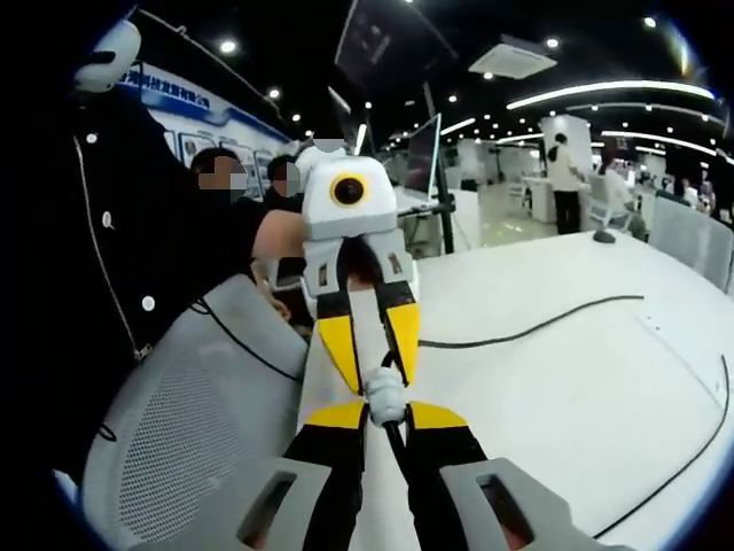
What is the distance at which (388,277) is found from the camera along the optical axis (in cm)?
19.2

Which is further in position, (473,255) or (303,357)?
(473,255)

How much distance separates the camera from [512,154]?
449.3cm

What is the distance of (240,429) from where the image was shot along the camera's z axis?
19.6cm

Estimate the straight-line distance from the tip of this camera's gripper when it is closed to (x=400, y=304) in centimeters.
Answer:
7.3

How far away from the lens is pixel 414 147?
0.738 meters

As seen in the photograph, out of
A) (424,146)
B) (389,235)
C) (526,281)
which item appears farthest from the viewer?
(424,146)

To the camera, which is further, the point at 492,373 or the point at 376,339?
the point at 376,339

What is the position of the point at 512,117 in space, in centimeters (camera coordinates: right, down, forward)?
(308.6, -379.2, 388.6)

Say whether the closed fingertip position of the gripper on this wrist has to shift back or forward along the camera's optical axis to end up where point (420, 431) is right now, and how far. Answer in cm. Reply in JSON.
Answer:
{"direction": "back", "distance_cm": 4.6}

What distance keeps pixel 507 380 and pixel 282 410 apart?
0.930 feet

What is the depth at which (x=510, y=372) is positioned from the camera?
10.14 inches

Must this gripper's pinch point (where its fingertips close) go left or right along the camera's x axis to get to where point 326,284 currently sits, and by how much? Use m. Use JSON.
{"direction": "left", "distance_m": 0.042}

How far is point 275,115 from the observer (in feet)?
9.743

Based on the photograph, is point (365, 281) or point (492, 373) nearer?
point (365, 281)

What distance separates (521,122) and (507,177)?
151.6 centimetres

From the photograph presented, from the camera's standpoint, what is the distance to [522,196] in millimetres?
3650

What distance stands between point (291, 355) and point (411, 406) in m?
0.292

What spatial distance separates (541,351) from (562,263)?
0.358m

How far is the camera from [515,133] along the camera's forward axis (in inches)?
172.38

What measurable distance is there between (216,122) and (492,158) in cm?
553.8

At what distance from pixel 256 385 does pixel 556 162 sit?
3.817 meters

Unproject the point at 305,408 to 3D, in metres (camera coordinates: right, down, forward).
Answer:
(-0.088, 0.154, 0.268)

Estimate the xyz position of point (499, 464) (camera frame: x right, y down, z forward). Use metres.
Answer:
(0.035, 0.051, 0.048)

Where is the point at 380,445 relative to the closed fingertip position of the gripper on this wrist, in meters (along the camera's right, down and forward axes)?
(0.000, 0.103, 0.083)

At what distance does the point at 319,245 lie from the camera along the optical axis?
19.5cm

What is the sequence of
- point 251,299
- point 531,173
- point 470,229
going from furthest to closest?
point 531,173
point 470,229
point 251,299
